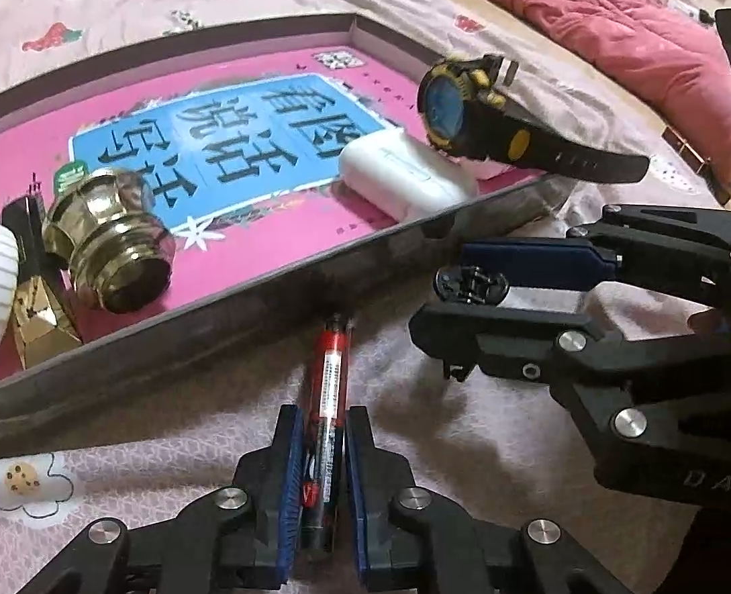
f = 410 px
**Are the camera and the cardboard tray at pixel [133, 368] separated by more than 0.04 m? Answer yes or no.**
yes

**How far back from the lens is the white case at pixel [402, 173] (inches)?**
approx. 6.3 in

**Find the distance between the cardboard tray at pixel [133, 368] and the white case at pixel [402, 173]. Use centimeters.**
approx. 12.0 cm

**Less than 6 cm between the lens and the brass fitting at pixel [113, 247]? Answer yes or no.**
no

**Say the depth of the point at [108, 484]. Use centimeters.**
approx. 9.4 cm

